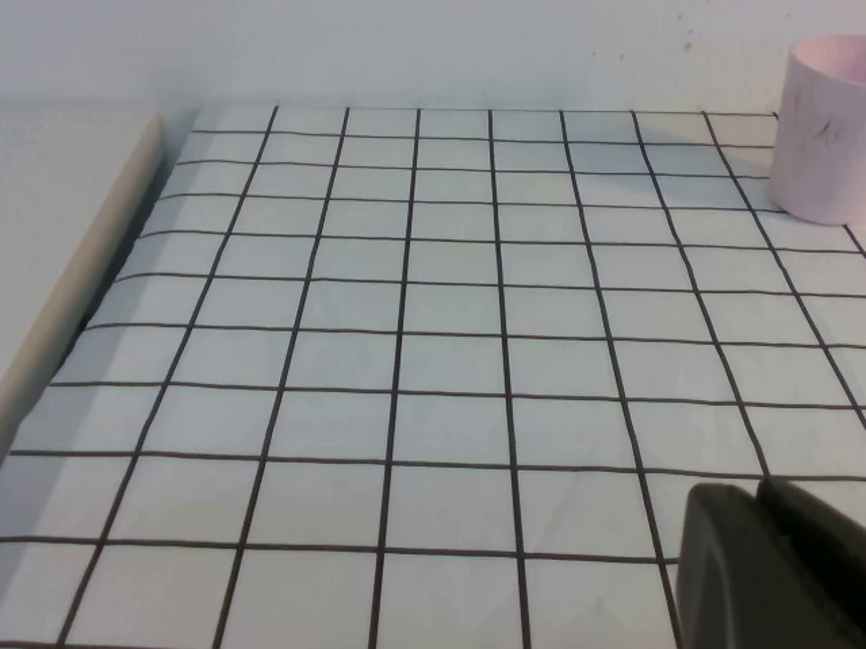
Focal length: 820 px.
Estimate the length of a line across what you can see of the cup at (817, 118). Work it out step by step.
True size ~ 11.1 cm
Opposite edges: (817, 37), (817, 223)
Size in the image = 223 - 37 = 186 px
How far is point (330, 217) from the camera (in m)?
0.486
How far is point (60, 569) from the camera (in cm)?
29.8
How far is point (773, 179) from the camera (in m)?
0.503
